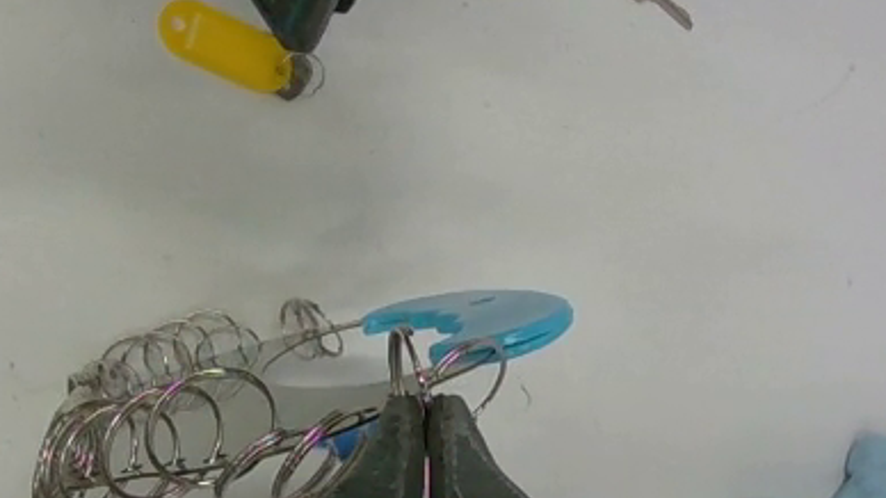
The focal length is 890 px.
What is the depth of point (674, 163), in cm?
43.9
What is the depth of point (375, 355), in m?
0.339
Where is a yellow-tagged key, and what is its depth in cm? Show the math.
Location: (204, 35)
Edges: (160, 16), (308, 82)
Size in the image = √((308 - 160)² + (82 - 16)²) = 162 px
Physical size ≈ 5.6 cm
Depth = focal length · physical size / size in the image = 890 · 5.6 / 162 = 30.8 cm
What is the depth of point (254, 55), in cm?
31.6
